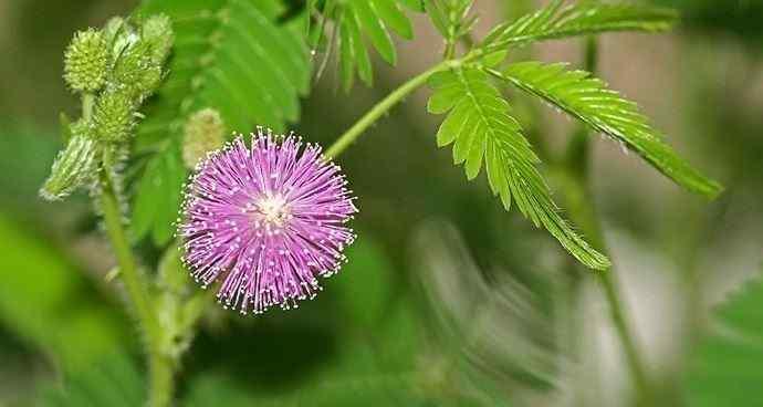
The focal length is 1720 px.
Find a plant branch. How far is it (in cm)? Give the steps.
Location: (384, 108)
Opposite edges: (326, 154), (457, 61)
Span in pixels = sqrt((457 - 326)^2 + (154 - 61)^2) = 161 px
Actual span ≈ 1.8 cm
Distance = focal length * actual span / span in pixels = 1720 * 1.8 / 161 = 19.2 cm
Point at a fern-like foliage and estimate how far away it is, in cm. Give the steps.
Location: (606, 116)
Opposite edges: (515, 63), (719, 189)
Span in pixels = sqrt((719 - 515)^2 + (189 - 63)^2) = 240 px
Actual span ≈ 2.5 cm
Distance = focal length * actual span / span in pixels = 1720 * 2.5 / 240 = 17.9 cm
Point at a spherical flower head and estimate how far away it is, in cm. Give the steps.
Location: (267, 222)
Opposite edges: (218, 298), (315, 145)
Span in pixels = sqrt((315 - 218)^2 + (298 - 145)^2) = 181 px
Actual span ≈ 1.9 cm
Distance = focal length * actual span / span in pixels = 1720 * 1.9 / 181 = 18.1 cm
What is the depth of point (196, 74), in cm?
22.0
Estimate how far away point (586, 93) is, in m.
0.181
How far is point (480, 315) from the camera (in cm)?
27.8
